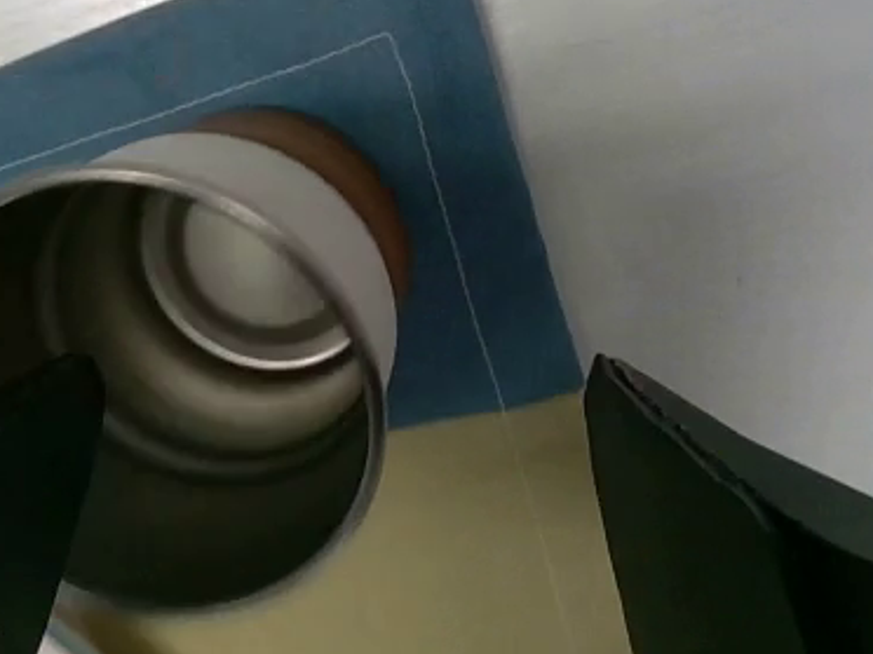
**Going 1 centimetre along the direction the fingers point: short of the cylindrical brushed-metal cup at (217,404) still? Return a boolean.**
True

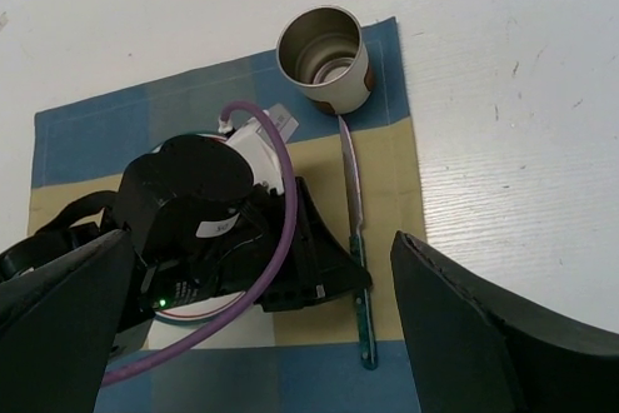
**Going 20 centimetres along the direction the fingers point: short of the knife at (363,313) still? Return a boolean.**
False

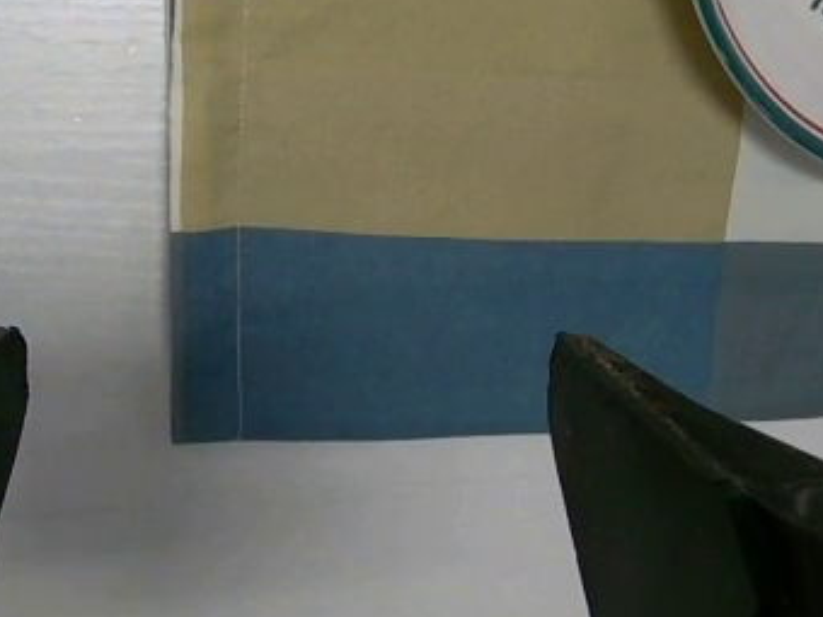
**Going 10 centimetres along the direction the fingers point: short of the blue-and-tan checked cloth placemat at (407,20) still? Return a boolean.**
True

